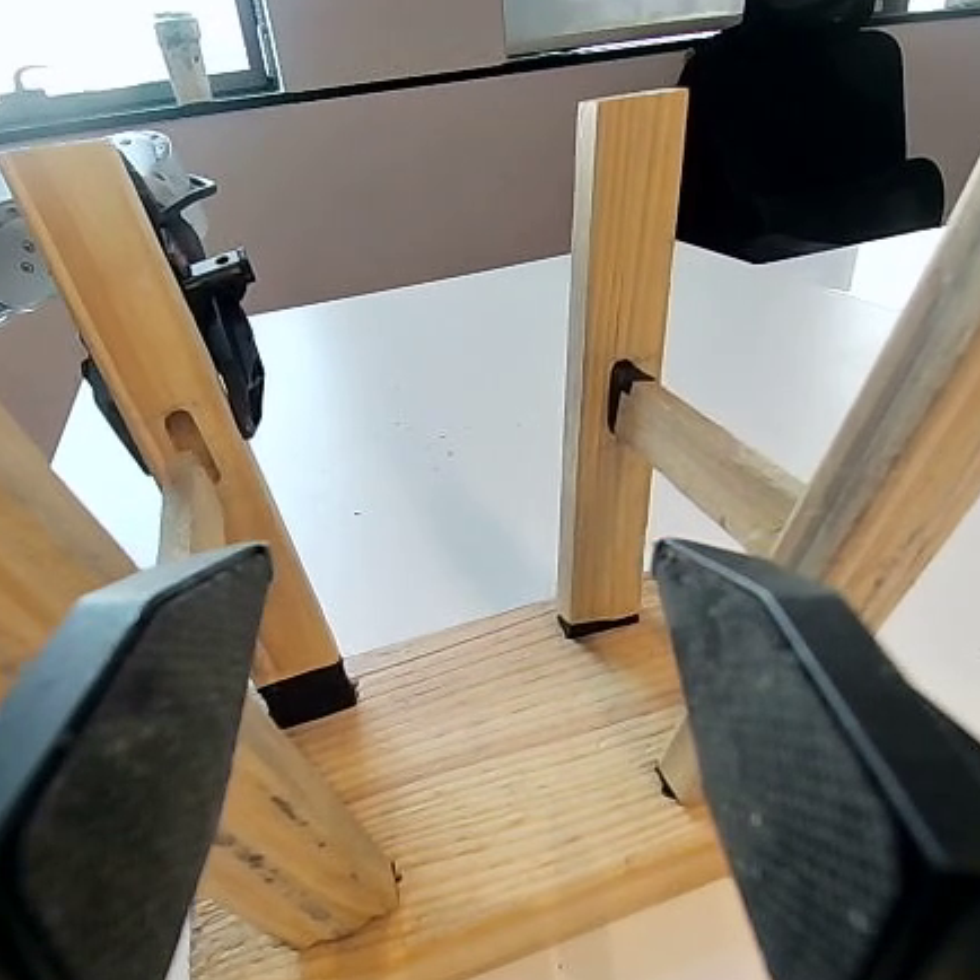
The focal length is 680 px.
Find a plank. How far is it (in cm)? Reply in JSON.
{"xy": [631, 136], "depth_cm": 20.2}
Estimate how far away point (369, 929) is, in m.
0.21
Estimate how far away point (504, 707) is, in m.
0.28
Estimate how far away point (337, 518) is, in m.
0.46
